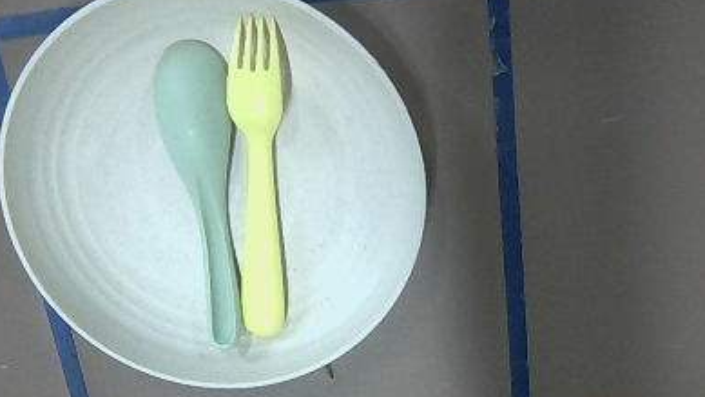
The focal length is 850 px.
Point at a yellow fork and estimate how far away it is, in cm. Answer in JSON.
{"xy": [258, 55], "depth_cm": 38.5}
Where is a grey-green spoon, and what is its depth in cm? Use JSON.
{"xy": [193, 69], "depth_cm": 39.5}
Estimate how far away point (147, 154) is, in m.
0.416
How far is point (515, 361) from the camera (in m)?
0.456
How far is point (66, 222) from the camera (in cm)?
42.5
